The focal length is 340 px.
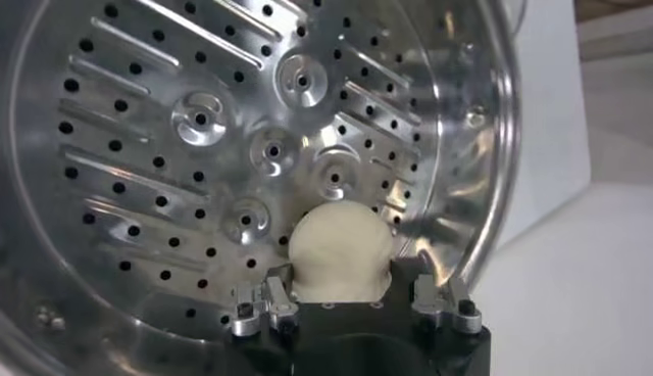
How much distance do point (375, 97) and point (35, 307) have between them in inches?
9.31

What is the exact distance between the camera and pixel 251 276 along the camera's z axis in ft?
0.804

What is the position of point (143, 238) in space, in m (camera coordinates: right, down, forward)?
(-0.115, 0.029, 0.207)

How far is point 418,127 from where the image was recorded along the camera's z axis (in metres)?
0.262

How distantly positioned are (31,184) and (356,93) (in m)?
0.201

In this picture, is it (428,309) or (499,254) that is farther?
(499,254)

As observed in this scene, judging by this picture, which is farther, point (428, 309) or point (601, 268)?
point (601, 268)

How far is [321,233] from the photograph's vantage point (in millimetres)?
232

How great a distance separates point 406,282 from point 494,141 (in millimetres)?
112

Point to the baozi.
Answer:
(339, 247)

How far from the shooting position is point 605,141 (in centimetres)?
81.0

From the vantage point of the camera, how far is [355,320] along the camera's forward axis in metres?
0.152

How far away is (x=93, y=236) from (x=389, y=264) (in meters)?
0.185

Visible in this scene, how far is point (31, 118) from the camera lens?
176mm

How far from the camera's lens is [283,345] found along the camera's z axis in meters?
0.141

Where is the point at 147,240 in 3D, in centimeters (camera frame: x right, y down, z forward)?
(-11.3, 3.0, 20.8)

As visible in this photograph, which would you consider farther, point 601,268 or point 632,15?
point 632,15

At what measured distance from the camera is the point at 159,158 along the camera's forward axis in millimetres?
206
